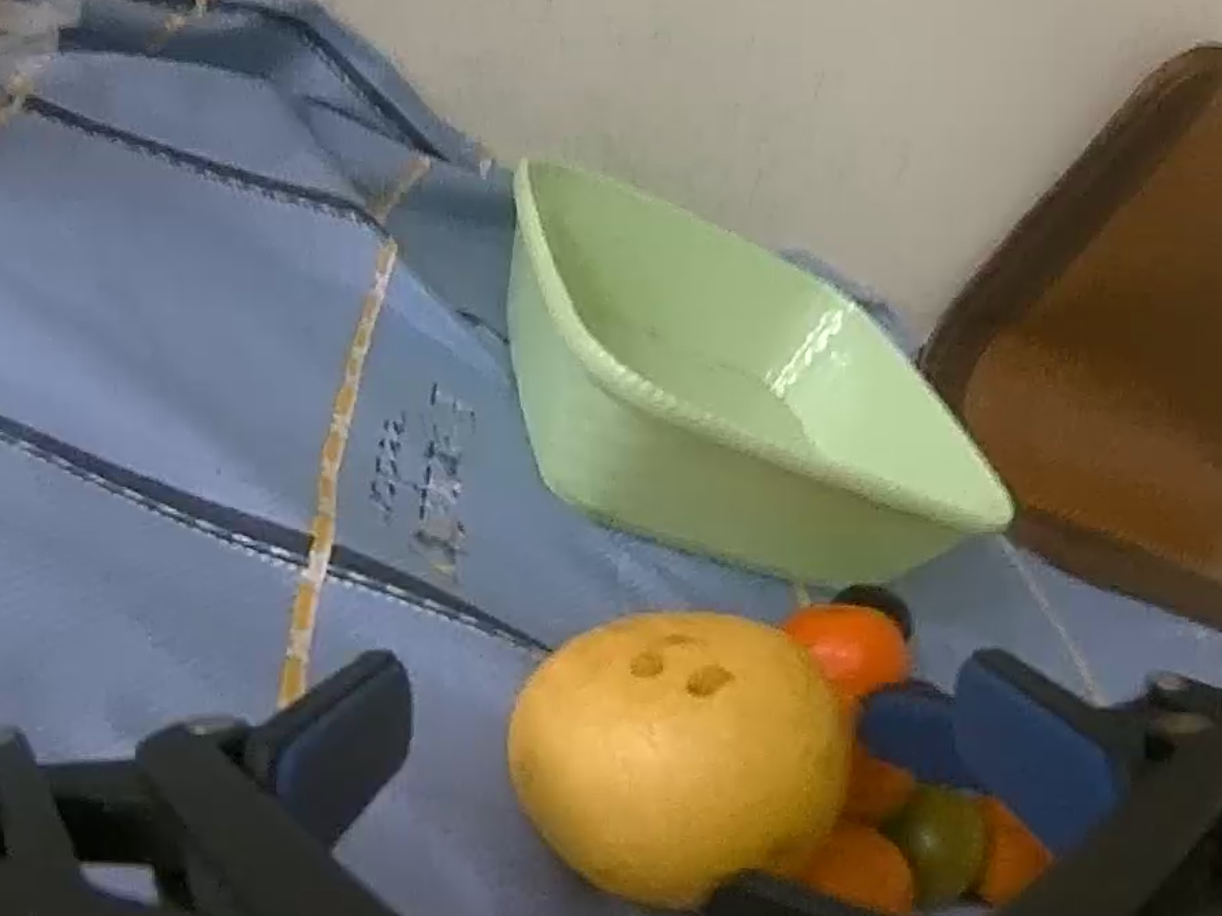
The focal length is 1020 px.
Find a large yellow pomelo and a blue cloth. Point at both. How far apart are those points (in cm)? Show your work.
Large yellow pomelo: at (674, 752), depth ≈ 16.7 cm
Blue cloth: at (6, 468), depth ≈ 18.0 cm
Gap in the image plane ≈ 15.0 cm
Depth gap = 18.0 - 16.7 = 1.3 cm
Straight-line distance = √(gap in the image plane² + depth gap²) = √(15.0² + 1.3²) = 15.1 cm
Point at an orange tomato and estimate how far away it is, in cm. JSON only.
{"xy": [857, 868], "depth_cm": 20.3}
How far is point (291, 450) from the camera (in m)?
0.240
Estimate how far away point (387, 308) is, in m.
0.313
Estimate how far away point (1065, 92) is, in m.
0.475
